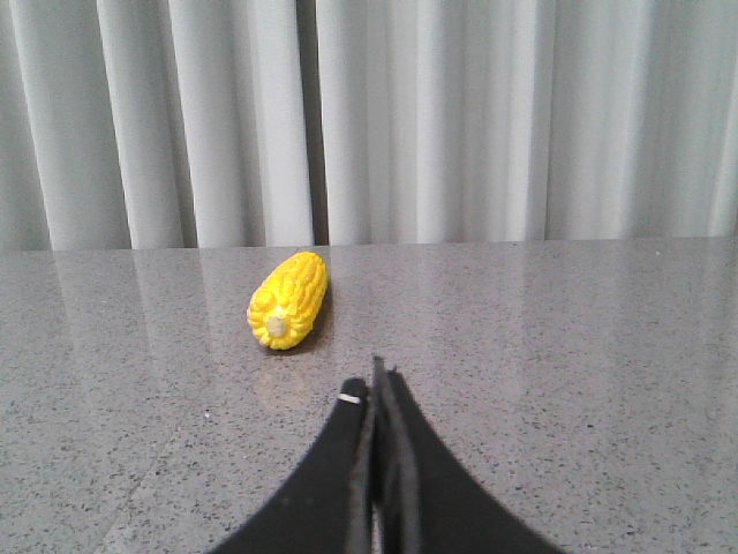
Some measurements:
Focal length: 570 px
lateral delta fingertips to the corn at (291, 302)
Left by 5.9 centimetres.

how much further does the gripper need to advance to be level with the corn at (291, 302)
28.0 centimetres.

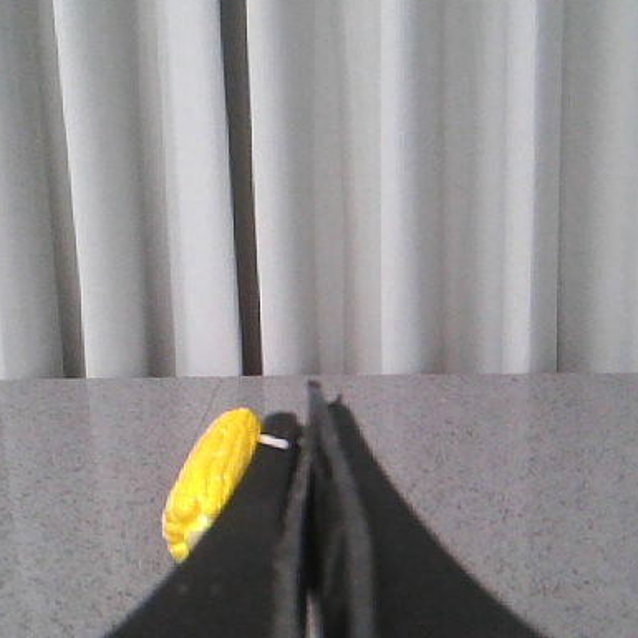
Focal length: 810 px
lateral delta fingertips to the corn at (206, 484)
Left by 5.7 centimetres.

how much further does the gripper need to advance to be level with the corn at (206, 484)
29.6 centimetres.

